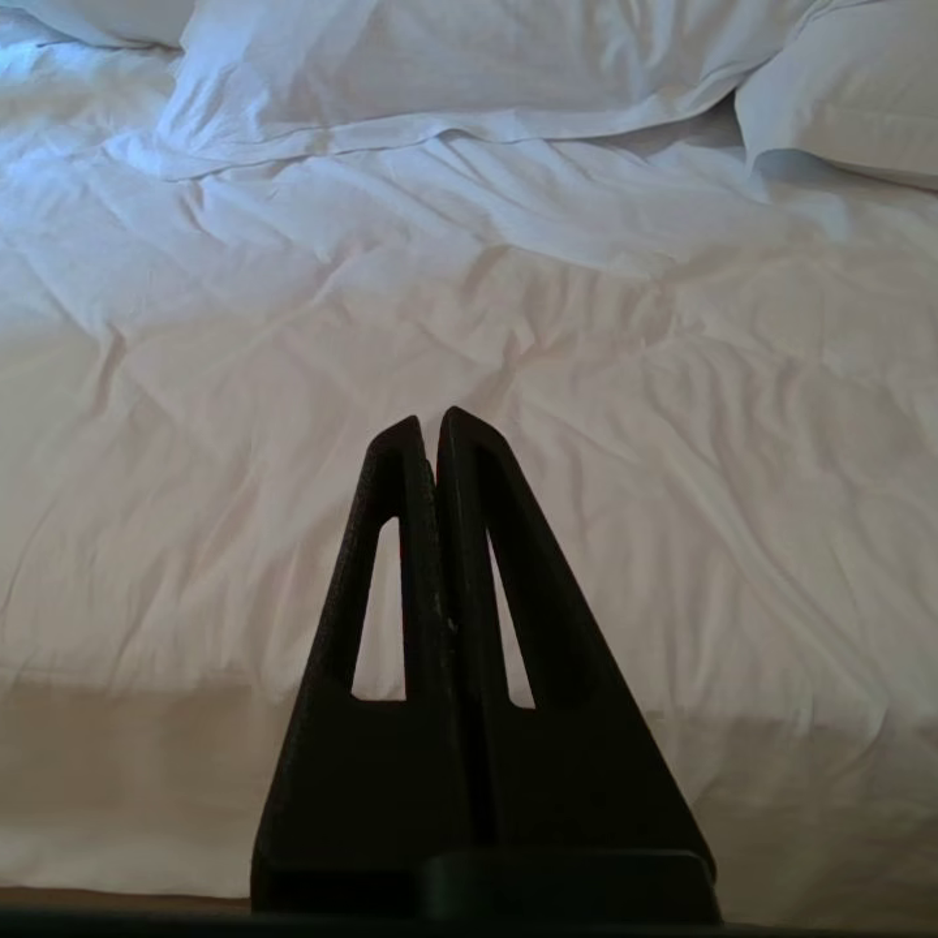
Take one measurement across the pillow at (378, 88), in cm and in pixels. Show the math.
Real size ≈ 62.1 cm
Endpoints: (176, 88), (731, 88)
Apparent size = 731 - 176 = 555 px
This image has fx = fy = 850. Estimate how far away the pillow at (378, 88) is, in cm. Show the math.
Distance from the camera = focal length × real size / apparent size = 850 × 62.1 / 555 = 95.1 cm
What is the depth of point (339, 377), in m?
0.648
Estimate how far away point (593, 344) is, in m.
0.677
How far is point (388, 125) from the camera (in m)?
0.955
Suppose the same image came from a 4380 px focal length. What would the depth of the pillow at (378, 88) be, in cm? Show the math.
Distance from the camera = focal length × real size / apparent size = 4380 × 62.1 / 555 = 490.1 cm
